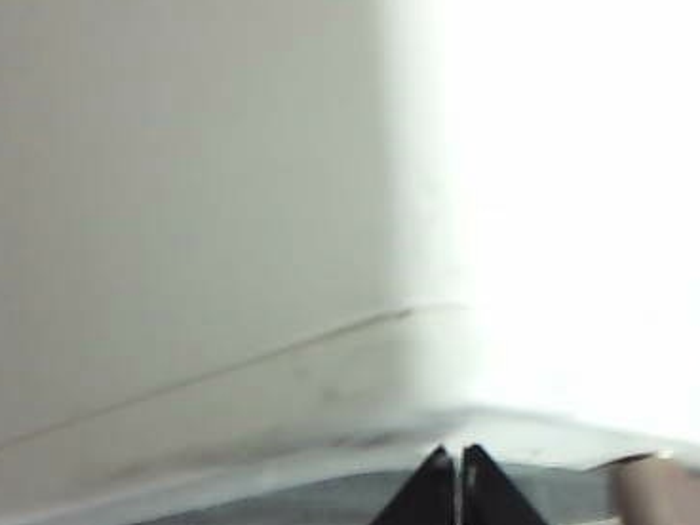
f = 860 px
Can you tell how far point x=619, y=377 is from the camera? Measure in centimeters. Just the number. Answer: 13.3
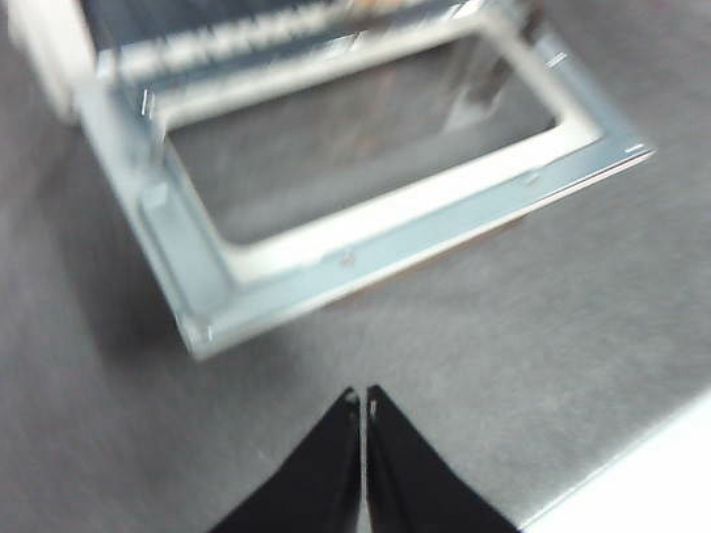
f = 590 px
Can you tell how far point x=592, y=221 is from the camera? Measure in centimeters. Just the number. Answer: 38.0
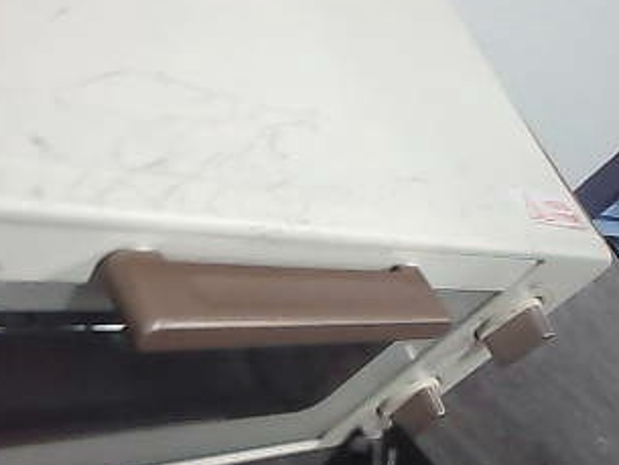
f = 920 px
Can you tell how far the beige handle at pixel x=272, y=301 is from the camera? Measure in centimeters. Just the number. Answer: 27.4
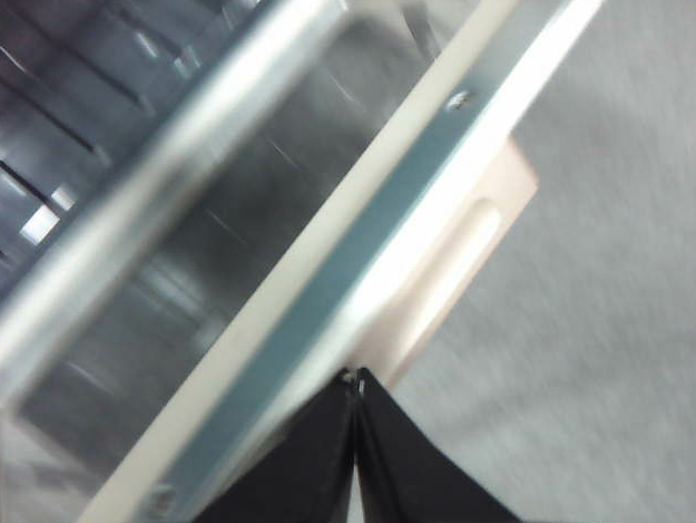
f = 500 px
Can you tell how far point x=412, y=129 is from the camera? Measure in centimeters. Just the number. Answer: 12.2
